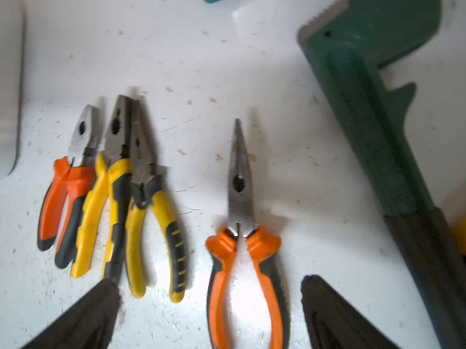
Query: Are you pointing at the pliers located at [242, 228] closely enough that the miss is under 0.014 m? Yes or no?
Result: No.
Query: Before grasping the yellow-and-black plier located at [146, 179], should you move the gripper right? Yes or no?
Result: No.
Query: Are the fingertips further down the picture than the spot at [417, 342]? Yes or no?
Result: No.
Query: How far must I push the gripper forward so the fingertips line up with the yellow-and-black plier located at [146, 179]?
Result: 8.8 cm.
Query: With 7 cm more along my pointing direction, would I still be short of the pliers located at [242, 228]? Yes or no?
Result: No.
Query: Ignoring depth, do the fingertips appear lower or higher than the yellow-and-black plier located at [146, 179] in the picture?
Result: Lower.
